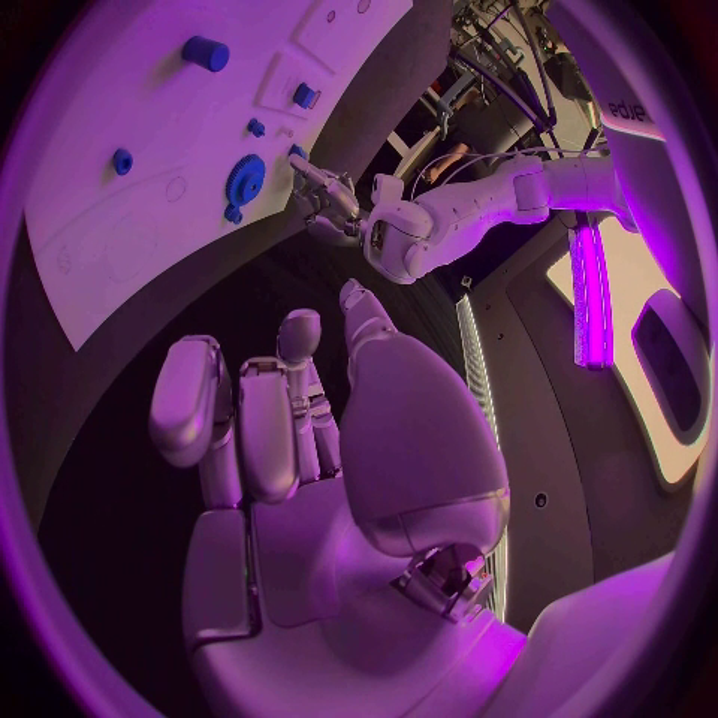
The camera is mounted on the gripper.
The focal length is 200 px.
(1) Estimate the camera's range to the spot at (503, 287). Measure in m.
Solution: 2.13 metres
(2) Please report the distance between the lens and the spot at (477, 317). Measure in m.
Solution: 2.27 metres
(3) Say the depth of the spot at (445, 314). Measure in m.
Solution: 2.32 metres
(4) Compare the depth of the spot at (231, 168) and the spot at (207, 235); which is closer to the camera?
Solution: the spot at (231, 168)
(5) the depth at the spot at (509, 436)? Measure in m.
Solution: 1.20 metres
(6) depth from camera for the spot at (519, 289)
Measure in m.
Solution: 1.86 metres
(7) The spot at (207, 235) to the spot at (231, 168), how far? Measure in m.
Solution: 0.08 metres
